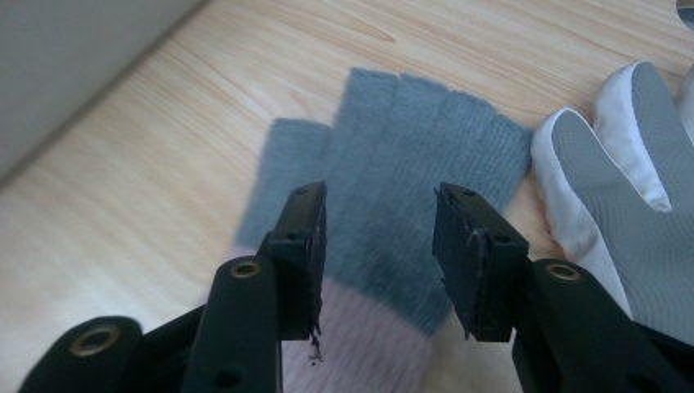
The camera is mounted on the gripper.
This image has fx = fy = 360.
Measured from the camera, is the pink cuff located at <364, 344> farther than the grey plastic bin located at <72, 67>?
No
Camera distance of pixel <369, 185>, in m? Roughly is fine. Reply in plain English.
The z-distance from the camera to pixel <369, 185> is 0.15 m.
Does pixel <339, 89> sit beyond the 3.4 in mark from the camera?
Yes
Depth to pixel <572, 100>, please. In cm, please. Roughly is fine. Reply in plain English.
The distance between the lens and pixel <572, 100> is 17 cm.
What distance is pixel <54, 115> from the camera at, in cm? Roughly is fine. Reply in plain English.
Pixel <54, 115> is at a depth of 17 cm.
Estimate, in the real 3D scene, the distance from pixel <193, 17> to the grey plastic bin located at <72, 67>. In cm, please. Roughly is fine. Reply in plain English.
The grey plastic bin located at <72, 67> lies at a distance from pixel <193, 17> of about 7 cm.
